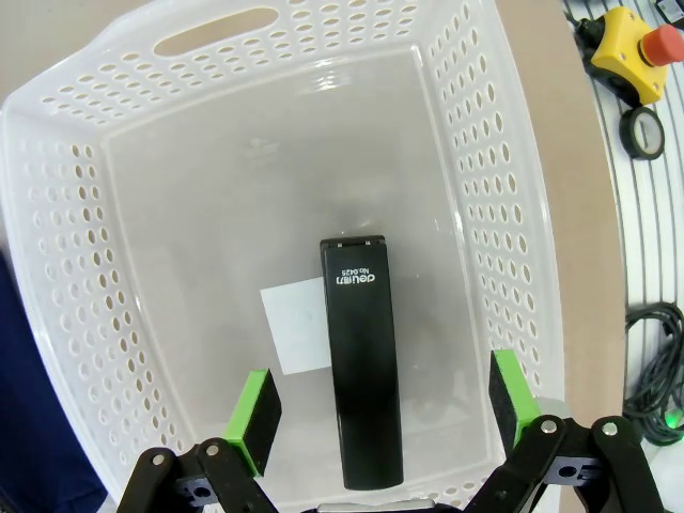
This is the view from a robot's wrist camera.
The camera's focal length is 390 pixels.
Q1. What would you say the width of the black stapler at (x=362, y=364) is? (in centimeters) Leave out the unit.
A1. 2.8

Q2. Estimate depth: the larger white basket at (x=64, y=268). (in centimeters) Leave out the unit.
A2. 15.1

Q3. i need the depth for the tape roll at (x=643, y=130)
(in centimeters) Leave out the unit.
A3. 29.9

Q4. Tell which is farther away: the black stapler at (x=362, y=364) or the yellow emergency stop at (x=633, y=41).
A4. yellow emergency stop

